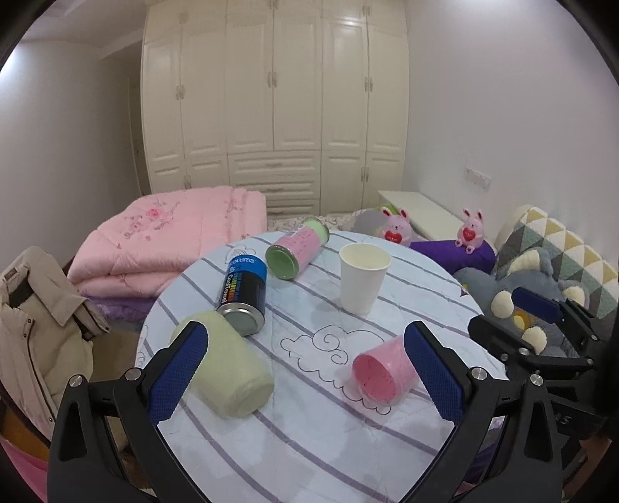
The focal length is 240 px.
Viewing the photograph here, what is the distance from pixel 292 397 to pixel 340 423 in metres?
0.060

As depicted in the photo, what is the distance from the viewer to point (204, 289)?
379 mm

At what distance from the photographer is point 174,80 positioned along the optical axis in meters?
1.391

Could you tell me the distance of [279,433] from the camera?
18.7 centimetres

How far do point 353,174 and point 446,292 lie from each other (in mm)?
1827

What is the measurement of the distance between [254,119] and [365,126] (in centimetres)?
92.8

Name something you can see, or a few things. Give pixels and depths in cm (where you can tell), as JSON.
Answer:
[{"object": "blue-black can", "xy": [245, 296], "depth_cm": 28.8}, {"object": "pale green cup", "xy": [228, 371], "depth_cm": 18.9}, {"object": "pink cup", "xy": [382, 371], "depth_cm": 20.1}, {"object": "round table", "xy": [310, 425], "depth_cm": 19.5}, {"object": "beige coat", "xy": [35, 321]}, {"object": "pink-green can", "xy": [300, 247], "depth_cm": 39.7}]

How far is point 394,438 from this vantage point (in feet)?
0.570

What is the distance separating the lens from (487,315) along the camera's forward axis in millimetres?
613

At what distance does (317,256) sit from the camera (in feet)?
1.554

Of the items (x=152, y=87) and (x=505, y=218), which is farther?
(x=152, y=87)

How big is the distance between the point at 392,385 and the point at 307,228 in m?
0.309

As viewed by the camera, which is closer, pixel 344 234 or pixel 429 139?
pixel 344 234

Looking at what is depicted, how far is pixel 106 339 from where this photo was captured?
1.858ft

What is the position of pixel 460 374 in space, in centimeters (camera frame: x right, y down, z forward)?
(5.5, 4.2, 6.3)

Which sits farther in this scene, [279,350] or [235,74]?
[235,74]

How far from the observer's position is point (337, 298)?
369mm

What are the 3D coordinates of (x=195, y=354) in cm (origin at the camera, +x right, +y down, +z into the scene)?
(-4.9, 4.6, 9.4)
